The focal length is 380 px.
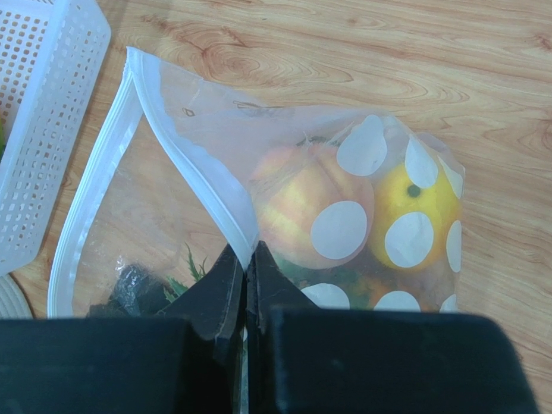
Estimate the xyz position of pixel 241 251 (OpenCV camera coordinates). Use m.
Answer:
(-0.010, 0.013, 0.114)

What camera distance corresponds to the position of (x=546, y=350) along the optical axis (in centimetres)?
29.8

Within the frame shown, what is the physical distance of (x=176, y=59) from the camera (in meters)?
0.385

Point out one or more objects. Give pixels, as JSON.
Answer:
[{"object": "bag", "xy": [209, 144]}]

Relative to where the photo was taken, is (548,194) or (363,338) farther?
(548,194)

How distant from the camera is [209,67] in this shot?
0.376 m

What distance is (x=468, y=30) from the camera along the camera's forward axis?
0.327 meters

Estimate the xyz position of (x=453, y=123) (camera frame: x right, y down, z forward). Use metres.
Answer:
(0.144, -0.068, 0.324)

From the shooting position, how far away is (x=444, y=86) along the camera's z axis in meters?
0.327

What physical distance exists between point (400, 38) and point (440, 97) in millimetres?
62

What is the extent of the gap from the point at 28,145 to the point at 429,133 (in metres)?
0.344

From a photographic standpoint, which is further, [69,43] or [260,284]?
[69,43]

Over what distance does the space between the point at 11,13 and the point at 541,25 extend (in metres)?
0.548

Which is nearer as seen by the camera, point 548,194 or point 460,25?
point 548,194

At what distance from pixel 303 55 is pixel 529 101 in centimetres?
18.6

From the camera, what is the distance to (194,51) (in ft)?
1.251

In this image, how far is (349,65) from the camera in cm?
34.6

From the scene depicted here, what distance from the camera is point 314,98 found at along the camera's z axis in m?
0.350
